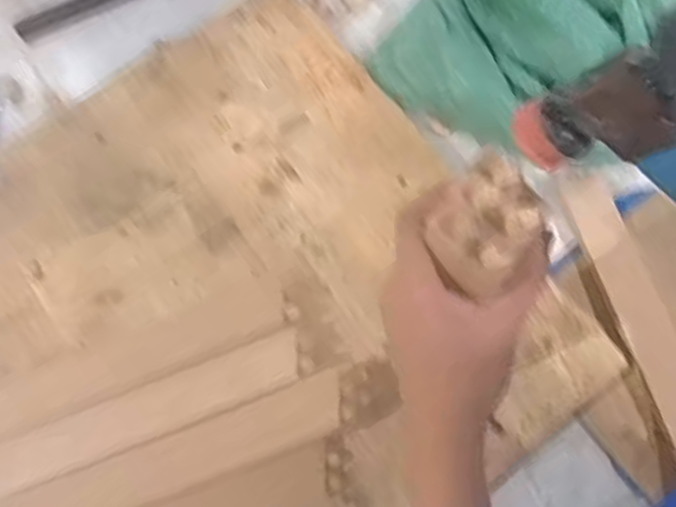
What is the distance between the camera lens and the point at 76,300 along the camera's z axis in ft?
2.548

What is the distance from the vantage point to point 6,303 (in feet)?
2.549

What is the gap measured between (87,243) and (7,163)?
13.4 cm

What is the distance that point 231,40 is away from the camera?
0.862 metres

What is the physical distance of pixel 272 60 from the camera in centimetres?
84.9

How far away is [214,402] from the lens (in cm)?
70.9

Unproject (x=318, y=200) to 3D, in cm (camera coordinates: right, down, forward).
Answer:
(-2.0, -5.9, 79.3)

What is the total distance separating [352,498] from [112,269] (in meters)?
0.336

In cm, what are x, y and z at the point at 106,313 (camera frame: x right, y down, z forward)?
(-23.3, 5.9, 77.1)

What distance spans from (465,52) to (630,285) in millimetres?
303

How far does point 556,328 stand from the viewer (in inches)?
28.86

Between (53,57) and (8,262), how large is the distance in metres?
0.280

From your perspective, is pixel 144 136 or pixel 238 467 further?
pixel 144 136

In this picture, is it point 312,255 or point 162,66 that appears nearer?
point 312,255

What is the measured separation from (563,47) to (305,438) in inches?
18.12

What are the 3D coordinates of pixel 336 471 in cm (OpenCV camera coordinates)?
(0.0, 19.8, 69.6)

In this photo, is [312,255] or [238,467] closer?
[238,467]

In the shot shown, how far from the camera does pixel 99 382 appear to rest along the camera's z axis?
734 mm

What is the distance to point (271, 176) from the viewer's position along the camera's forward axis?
80.4 centimetres

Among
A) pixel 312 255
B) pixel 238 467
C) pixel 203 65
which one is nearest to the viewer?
pixel 238 467

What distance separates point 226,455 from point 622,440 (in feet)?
1.240

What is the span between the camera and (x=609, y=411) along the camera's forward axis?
72.2 centimetres

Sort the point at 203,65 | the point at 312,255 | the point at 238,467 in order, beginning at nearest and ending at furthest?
the point at 238,467
the point at 312,255
the point at 203,65
